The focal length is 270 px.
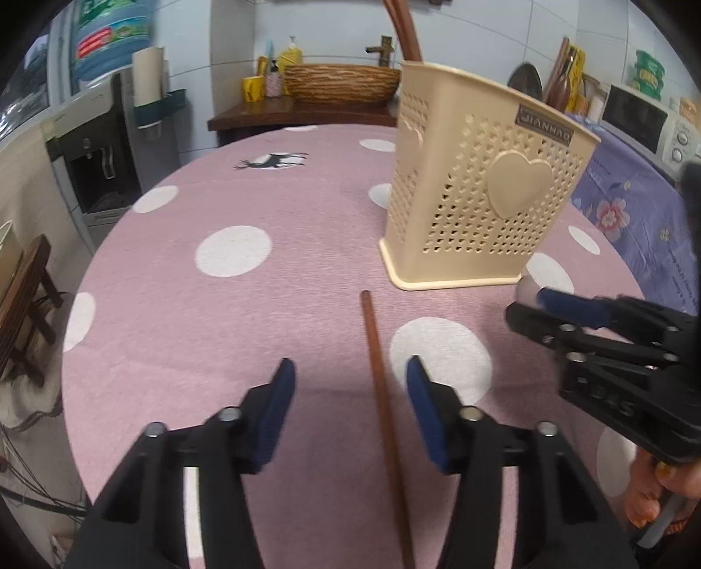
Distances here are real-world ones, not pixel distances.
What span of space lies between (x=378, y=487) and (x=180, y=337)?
15.6 centimetres

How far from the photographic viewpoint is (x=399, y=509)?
100 millimetres

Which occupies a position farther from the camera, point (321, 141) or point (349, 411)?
point (321, 141)

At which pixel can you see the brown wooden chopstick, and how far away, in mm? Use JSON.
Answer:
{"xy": [380, 394], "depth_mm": 146}

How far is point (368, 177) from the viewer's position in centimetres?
33.4

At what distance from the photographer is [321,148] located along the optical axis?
0.402m

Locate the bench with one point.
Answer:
(29, 295)

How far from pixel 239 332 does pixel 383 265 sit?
0.123 metres

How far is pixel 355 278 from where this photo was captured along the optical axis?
207 mm

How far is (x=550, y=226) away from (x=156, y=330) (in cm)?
31.6

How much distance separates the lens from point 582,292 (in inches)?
8.74

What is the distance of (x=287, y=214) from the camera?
0.858 feet

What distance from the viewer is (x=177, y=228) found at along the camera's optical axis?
0.240 meters

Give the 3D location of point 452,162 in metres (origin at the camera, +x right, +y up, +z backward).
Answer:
(0.054, 0.065, -0.126)

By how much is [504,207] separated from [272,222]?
20.2cm

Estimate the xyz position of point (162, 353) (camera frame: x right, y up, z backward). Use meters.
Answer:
(-0.128, -0.046, -0.147)

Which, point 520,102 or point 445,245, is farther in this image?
point 445,245

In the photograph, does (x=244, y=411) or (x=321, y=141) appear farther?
(x=321, y=141)

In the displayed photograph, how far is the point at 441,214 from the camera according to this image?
15.6 cm
